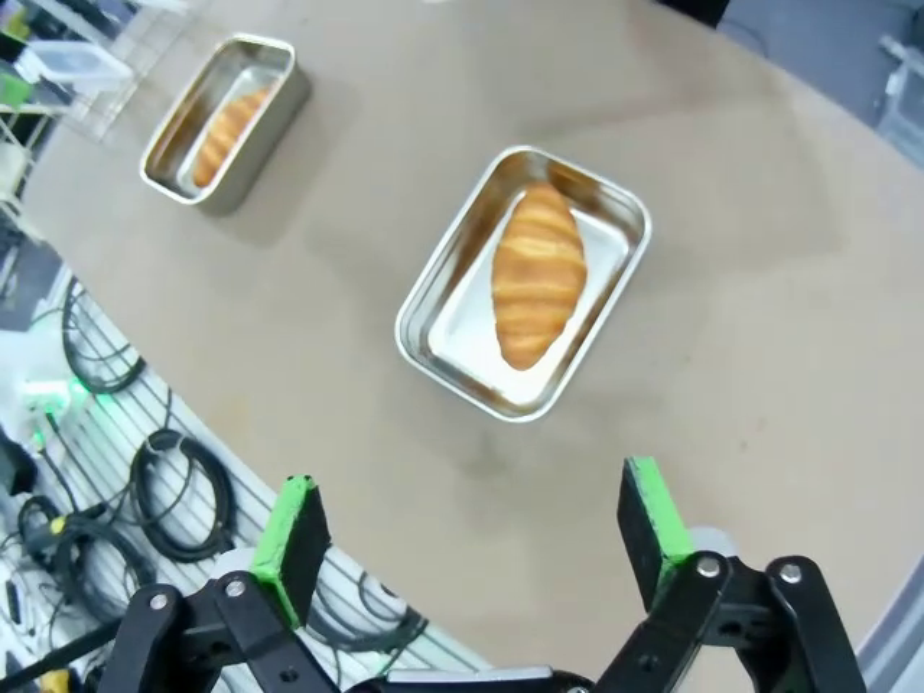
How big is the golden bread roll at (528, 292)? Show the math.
Real size ~ 12.5 cm
Opposite edges: (502, 356), (566, 206)
Size in pixels = sqrt((566 - 502)**2 + (356 - 206)**2) = 163 px
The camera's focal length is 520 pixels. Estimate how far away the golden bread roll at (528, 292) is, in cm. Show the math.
Distance from the camera = focal length * real size / size in pixels = 520 * 12.5 / 163 = 39.9 cm
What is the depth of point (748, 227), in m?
0.38
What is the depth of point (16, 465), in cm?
62.9
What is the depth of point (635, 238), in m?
0.39
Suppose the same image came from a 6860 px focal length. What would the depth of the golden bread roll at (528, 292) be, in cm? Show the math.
Distance from the camera = focal length * real size / size in pixels = 6860 * 12.5 / 163 = 526.1 cm
